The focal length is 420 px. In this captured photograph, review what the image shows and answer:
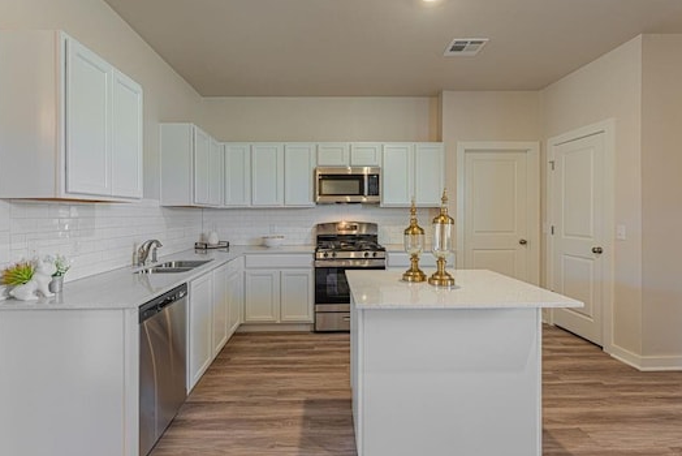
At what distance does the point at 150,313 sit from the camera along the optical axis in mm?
2173

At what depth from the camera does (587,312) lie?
4083mm

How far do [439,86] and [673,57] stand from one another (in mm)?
2108

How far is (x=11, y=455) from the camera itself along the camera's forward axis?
1912 millimetres

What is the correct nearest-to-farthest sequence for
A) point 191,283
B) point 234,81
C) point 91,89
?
point 91,89
point 191,283
point 234,81

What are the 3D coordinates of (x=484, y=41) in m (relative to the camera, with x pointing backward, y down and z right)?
(-3.41, -1.56, 1.20)

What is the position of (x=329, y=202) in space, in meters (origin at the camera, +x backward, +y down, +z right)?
(-4.86, -0.30, -0.13)

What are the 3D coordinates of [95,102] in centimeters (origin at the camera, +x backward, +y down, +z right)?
(-214, -64, -125)

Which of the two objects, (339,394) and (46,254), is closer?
(46,254)

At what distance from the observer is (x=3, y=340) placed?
190cm

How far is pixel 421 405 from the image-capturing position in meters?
2.12

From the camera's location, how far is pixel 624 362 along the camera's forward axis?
3.55m

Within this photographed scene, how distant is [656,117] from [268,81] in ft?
11.9

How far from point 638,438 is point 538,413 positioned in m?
0.83

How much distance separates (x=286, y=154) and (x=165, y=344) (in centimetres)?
287

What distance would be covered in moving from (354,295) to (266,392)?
56.1 inches

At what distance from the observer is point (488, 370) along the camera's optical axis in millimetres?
2104

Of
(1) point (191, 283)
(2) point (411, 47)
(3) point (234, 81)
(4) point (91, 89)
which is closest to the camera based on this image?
(4) point (91, 89)

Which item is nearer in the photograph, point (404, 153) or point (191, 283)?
point (191, 283)

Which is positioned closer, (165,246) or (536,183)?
(165,246)

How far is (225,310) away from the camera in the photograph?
12.6 ft

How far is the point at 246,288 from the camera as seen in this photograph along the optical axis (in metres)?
4.51

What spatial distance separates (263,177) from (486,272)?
114 inches
